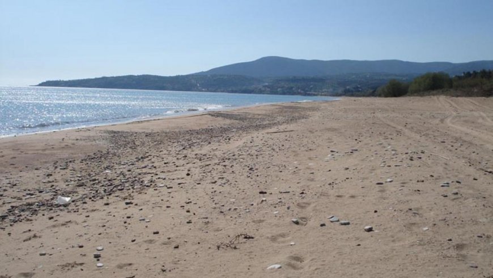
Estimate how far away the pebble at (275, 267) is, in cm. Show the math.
Edges: (266, 267), (282, 266)
Real size: about 16.5 cm
Size in pixels = sqrt((282 - 266)^2 + (267 - 266)^2) = 16 px
Focal length: about 390 px
Depth = focal length * real size / size in pixels = 390 * 16.5 / 16 = 402.2 cm
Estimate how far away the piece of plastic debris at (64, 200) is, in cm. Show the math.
Edges: (56, 199), (71, 201)
Real size: about 29.2 cm
Size in pixels = sqrt((71 - 56)^2 + (201 - 199)^2) = 15 px
Depth = focal length * real size / size in pixels = 390 * 29.2 / 15 = 759.2 cm
